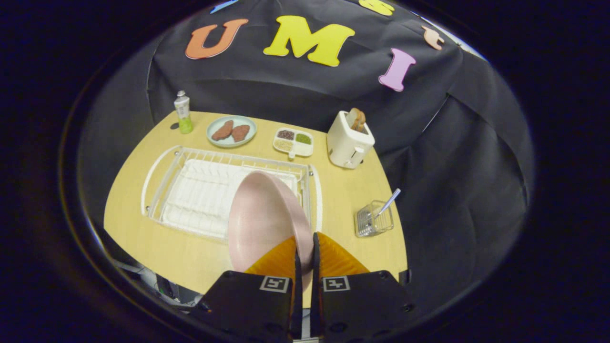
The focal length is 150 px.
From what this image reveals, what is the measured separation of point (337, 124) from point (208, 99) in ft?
2.242

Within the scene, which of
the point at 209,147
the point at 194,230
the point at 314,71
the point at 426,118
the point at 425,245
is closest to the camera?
the point at 194,230

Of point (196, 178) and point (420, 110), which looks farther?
point (420, 110)

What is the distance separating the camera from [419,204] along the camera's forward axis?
2.532 ft

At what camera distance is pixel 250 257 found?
0.192m

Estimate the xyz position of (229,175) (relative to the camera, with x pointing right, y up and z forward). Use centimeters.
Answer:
(-23.9, 0.2, 42.0)

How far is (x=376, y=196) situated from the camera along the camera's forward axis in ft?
1.855

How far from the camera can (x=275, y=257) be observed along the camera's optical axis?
9.8 cm

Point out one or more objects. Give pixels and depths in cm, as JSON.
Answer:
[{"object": "spoon", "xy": [389, 202], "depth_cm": 38.5}, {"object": "dish rack", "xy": [200, 190], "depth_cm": 34.9}, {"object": "basket", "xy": [374, 221], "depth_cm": 37.6}]

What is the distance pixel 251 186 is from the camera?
0.223 m

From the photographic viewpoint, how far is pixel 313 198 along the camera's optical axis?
47.6 cm

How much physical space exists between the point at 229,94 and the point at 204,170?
1.628 feet

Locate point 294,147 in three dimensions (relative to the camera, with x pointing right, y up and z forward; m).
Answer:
(-0.057, 0.124, 0.595)

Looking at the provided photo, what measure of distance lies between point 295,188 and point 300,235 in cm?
35.2

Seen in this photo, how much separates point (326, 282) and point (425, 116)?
110.4cm

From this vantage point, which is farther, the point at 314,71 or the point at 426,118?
the point at 426,118

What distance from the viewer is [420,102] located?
0.628 meters

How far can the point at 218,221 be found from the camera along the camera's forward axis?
1.045ft
